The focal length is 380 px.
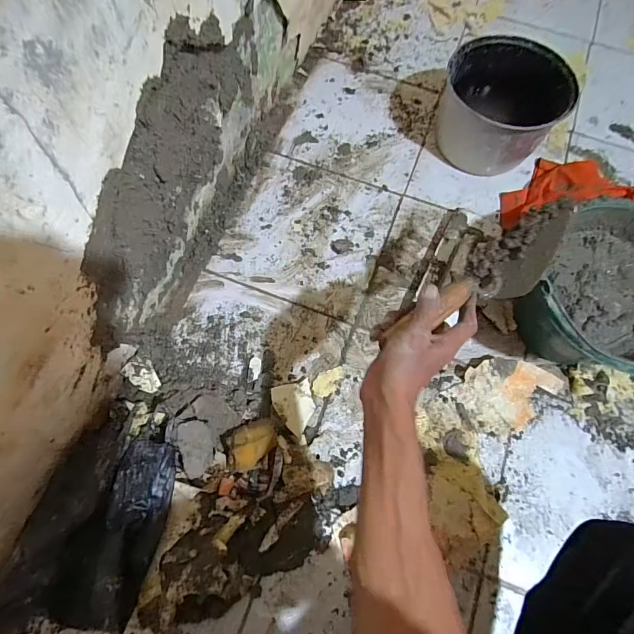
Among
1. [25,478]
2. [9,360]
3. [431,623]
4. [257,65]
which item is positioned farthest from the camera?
[257,65]

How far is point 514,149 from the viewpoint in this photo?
28.42 inches

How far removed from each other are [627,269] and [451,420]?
14.50 inches

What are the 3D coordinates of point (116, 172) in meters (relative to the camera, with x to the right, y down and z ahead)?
(-0.225, -0.162, 0.430)

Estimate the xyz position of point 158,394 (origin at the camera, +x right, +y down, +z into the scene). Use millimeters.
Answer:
(-258, 126, 625)

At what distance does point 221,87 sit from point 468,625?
0.89m

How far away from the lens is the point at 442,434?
0.62 m

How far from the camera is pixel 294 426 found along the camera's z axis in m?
0.61

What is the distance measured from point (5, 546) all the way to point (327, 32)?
115.2 cm

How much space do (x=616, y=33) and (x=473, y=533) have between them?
4.026 ft

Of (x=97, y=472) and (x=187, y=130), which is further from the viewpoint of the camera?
(x=187, y=130)

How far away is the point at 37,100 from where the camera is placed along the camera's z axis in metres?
0.31

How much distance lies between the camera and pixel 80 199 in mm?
394

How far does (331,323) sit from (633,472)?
1.800 ft

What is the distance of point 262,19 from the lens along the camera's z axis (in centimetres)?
65.7

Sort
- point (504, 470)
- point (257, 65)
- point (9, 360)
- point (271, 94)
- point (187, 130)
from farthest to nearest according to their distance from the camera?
point (271, 94), point (257, 65), point (504, 470), point (187, 130), point (9, 360)

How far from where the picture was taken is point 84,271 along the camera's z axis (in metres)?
0.44

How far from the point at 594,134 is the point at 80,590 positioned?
1222 millimetres

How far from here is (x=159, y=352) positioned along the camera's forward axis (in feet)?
2.12

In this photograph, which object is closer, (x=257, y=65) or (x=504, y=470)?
(x=504, y=470)

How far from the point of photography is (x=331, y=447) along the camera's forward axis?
61.6 cm

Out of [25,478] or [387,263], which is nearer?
[25,478]

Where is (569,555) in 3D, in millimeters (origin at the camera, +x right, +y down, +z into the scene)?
(255, 241, 388)
